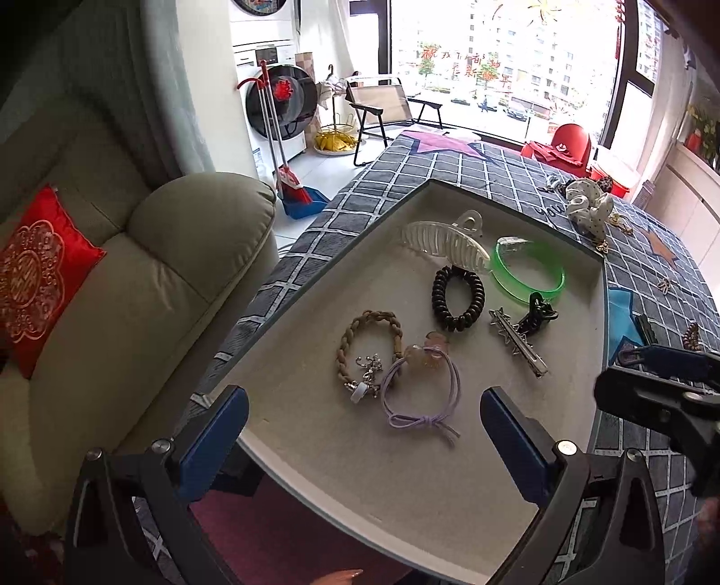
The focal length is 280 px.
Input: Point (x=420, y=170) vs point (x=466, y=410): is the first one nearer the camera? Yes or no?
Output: No.
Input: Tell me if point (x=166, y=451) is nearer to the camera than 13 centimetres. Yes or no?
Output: Yes.
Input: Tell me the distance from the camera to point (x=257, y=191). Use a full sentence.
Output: The depth of point (x=257, y=191) is 45.3 centimetres.
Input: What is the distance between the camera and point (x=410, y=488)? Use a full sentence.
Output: Point (x=410, y=488) is at a depth of 13.1 centimetres.
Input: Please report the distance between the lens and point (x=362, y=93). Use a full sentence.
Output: The depth at point (x=362, y=93) is 125.4 centimetres.
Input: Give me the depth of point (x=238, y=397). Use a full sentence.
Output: The range from the camera to point (x=238, y=397) is 10.0 centimetres.
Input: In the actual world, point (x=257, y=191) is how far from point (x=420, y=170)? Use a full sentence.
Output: The distance of point (x=257, y=191) from point (x=420, y=170) is about 29.2 centimetres.
